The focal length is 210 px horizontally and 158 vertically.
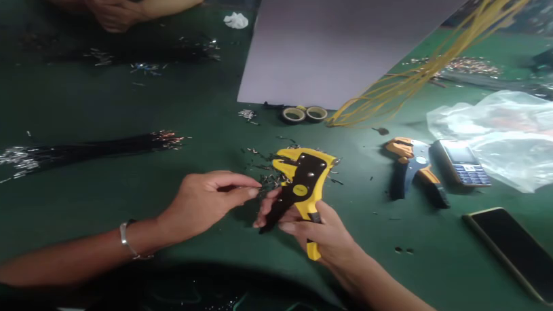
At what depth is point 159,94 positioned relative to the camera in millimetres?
419

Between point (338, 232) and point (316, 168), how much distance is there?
9.1 centimetres

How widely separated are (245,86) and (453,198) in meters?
0.466

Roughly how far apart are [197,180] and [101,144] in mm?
261

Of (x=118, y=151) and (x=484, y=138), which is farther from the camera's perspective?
(x=484, y=138)

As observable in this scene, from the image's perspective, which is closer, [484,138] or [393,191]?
[393,191]

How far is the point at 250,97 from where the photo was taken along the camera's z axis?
1.481 feet

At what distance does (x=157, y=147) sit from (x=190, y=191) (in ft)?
0.683

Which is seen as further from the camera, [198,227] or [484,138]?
[484,138]

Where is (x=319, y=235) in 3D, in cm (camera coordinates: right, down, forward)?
(4.2, 11.2, 24.0)

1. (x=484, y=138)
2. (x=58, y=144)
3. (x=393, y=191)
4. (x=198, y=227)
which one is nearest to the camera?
(x=198, y=227)

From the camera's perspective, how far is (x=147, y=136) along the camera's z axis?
0.357 meters

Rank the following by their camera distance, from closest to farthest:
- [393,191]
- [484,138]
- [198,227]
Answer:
[198,227] < [393,191] < [484,138]

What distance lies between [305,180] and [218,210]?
0.111 metres

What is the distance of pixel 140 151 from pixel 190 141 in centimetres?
9.5

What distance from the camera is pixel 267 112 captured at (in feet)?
1.562

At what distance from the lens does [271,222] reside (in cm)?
30.6

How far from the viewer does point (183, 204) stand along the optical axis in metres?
0.199

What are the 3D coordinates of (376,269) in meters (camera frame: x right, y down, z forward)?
(0.110, 0.176, 0.279)

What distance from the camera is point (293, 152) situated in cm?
27.5

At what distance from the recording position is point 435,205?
462mm

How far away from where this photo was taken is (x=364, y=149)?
0.494m

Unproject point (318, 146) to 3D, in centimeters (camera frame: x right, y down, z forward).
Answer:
(7.3, -2.0, 45.9)
